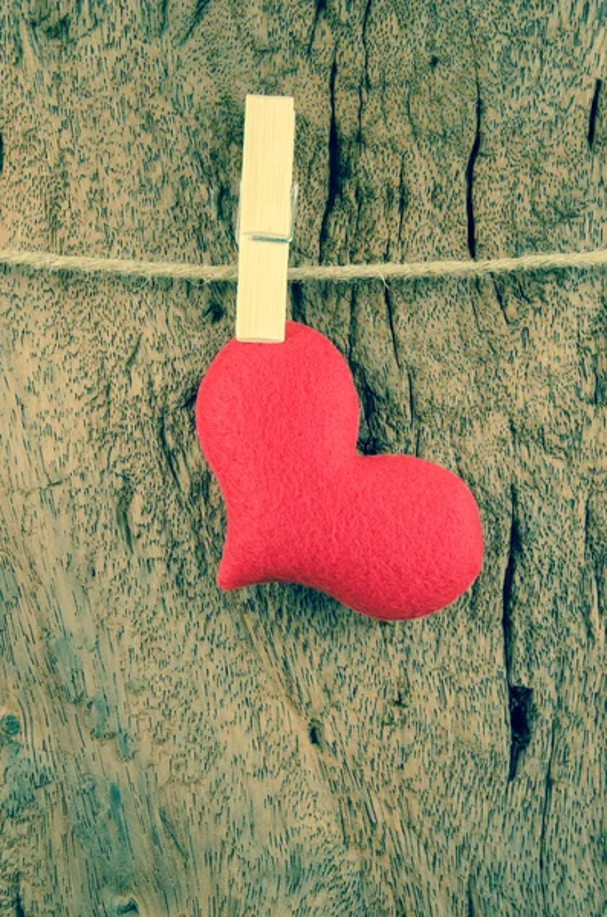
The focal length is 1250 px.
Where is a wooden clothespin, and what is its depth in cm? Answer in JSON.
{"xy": [266, 217], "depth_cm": 23.1}
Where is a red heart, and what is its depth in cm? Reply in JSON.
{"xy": [327, 486], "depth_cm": 23.5}
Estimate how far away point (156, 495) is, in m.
0.257
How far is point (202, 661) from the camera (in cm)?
25.7
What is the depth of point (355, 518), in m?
0.234
